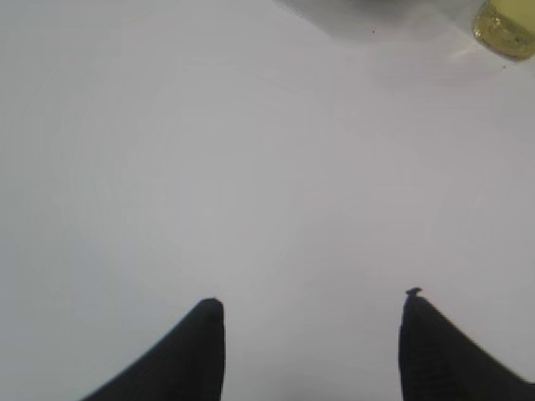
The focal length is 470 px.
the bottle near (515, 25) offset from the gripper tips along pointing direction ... 30.7cm
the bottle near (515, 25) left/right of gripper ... Right
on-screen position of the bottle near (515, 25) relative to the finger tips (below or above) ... Above
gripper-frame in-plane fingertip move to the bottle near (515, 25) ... Right by 16.6cm; up by 7.4cm
